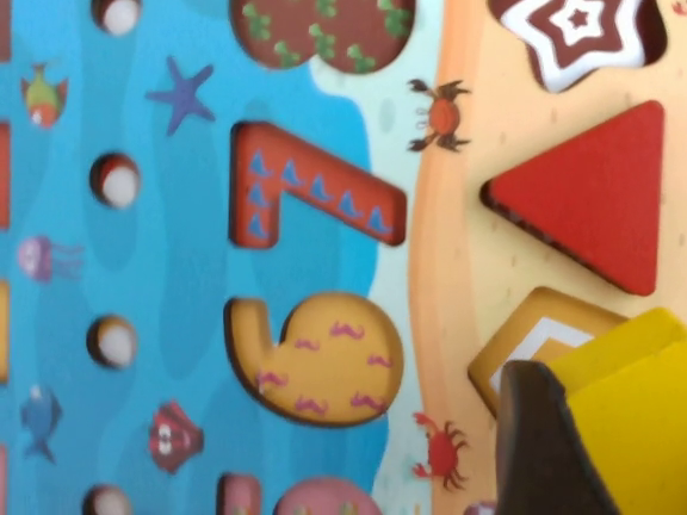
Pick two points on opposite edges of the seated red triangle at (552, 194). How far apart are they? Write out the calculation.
Physical size: about 3.2 cm
Edge pixels: (482, 191), (659, 199)
Size in pixels = sqrt((659 - 482)^2 + (199 - 191)^2) = 177 px
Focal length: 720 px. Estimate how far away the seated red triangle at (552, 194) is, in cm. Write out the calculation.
Depth = focal length * physical size / size in pixels = 720 * 3.2 / 177 = 13.0 cm
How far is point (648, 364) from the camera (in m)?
0.103
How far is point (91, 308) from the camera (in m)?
0.160
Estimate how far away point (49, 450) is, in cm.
16.3
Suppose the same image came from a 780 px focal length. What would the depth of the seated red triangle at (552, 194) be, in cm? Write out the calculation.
Depth = focal length * physical size / size in pixels = 780 * 3.2 / 177 = 14.1 cm
